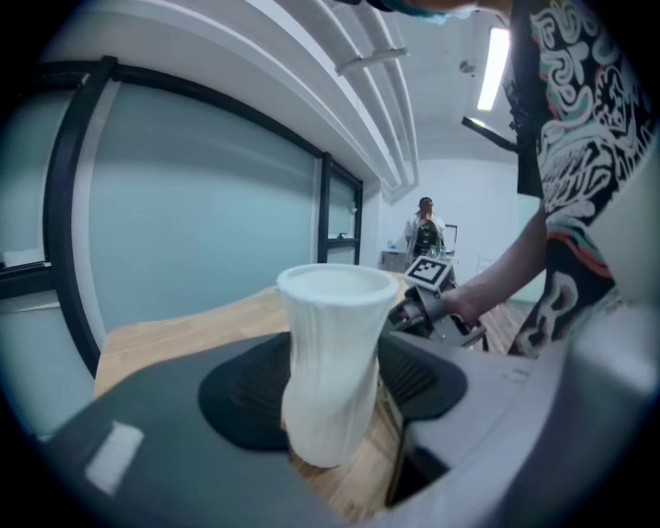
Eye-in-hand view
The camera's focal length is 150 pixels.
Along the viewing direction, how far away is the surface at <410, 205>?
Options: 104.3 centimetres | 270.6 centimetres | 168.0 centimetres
270.6 centimetres
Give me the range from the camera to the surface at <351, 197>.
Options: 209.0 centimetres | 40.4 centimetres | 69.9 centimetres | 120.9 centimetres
209.0 centimetres
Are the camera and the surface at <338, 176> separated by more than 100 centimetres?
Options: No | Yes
Yes
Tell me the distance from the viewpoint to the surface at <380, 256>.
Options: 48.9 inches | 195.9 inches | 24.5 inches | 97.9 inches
97.9 inches
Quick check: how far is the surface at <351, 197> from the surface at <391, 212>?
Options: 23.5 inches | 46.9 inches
46.9 inches
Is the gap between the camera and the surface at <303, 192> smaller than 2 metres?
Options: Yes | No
Yes
